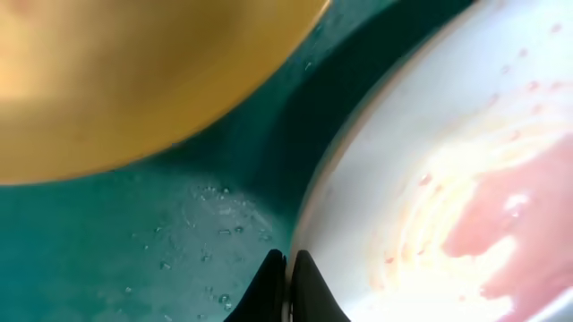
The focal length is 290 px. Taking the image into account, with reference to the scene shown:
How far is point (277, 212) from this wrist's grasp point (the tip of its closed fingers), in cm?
2.1

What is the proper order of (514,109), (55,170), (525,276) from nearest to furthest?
(55,170)
(514,109)
(525,276)

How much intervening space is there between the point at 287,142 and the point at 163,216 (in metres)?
0.053

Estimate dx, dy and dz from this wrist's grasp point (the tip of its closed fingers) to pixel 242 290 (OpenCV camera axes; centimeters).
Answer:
(-1.9, 2.0, 2.7)

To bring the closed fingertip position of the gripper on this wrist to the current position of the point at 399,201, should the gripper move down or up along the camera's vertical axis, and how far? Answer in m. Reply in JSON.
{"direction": "up", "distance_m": 0.020}

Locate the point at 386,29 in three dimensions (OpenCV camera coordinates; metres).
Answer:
(0.030, -0.040, 0.088)

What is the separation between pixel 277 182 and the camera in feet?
0.348

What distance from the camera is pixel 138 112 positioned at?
83mm

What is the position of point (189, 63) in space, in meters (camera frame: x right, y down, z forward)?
(-0.029, -0.028, 0.084)

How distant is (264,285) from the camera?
69 mm

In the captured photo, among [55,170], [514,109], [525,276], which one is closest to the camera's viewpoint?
[55,170]

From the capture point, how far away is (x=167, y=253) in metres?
0.111

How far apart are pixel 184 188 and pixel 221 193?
0.013 meters

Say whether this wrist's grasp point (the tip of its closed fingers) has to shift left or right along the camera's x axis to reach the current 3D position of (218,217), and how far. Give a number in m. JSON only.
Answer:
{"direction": "left", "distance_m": 0.025}

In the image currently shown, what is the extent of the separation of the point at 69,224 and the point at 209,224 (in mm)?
49

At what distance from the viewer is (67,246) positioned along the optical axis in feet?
0.344

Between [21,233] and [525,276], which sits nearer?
[21,233]

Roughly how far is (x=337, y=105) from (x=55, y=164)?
81mm

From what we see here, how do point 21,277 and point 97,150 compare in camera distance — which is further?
point 21,277

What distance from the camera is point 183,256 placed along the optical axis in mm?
113

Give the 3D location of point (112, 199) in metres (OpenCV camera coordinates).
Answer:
(-0.061, 0.013, 0.100)

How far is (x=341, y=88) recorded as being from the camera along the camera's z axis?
9.4 centimetres

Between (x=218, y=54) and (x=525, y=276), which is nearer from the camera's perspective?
(x=218, y=54)

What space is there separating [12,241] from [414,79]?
0.479 feet

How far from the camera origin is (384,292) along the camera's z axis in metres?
0.113

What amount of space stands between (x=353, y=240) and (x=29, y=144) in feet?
0.327

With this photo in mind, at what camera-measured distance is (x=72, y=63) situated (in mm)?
81
